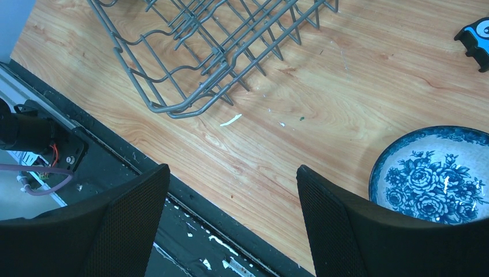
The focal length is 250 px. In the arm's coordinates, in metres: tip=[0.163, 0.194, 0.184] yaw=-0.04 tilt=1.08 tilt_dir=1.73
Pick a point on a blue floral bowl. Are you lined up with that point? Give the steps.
Blue floral bowl: pixel (430, 171)
Going straight down, the gripper lands at: (286, 176)
Error right in the image ≈ 0.148 m
Error up in the image ≈ 0.003 m
Image right, in the arm's axes = (cos(yaw), sin(yaw)) = (cos(-0.04), sin(-0.04)) = (0.999, -0.040)
Image up, in the arm's axes = (-sin(yaw), cos(yaw)) = (0.040, 0.999)
Move = error right × image right + error up × image up = 0.148 × (0.999, -0.040) + 0.003 × (0.040, 0.999) = (0.148, -0.003) m
New position = tip + move = (0.163, 0.194) + (0.148, -0.003) = (0.311, 0.191) m
Distance to move = √(0.148² + (-0.003)²) = 0.148 m
Lined up (within 0.02 m)? 0.148 ≥ 0.02, so no
